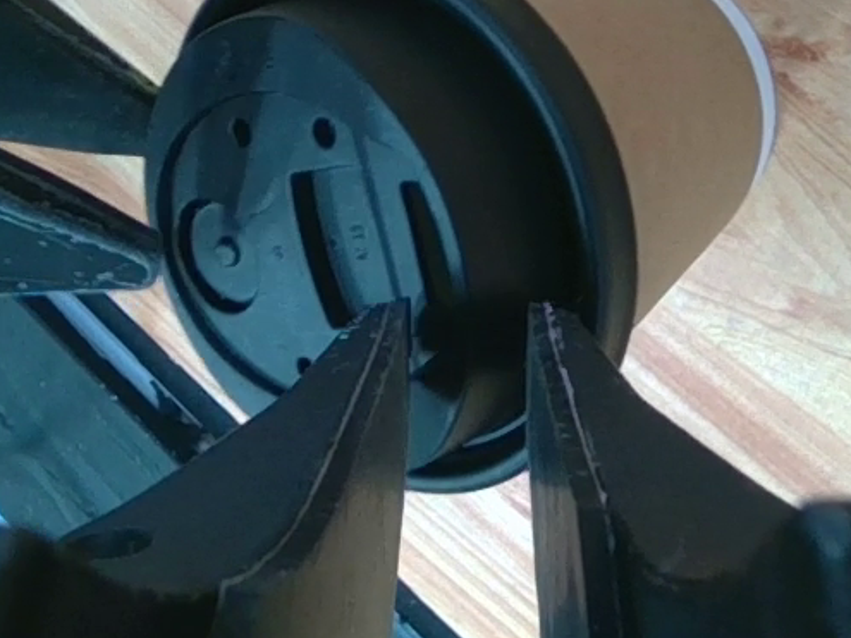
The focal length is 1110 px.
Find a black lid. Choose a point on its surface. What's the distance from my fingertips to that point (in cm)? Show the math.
Where the fingertips would meet: pixel (461, 330), depth ≈ 14.9 cm
Black lid: pixel (384, 165), depth ≈ 14.7 cm
Forward = object depth − fingertip depth = 14.7 − 14.9 = -0.2 cm
Right of the fingertips ≈ -1.0 cm
Down from the fingertips ≈ -2.2 cm
Distance = √(forward² + right² + down²) = √((-0.2)² + (-1.0)² + (-2.2)²) = 2.4 cm
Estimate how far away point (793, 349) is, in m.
0.236
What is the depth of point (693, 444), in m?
0.095
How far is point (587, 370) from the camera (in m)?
0.115
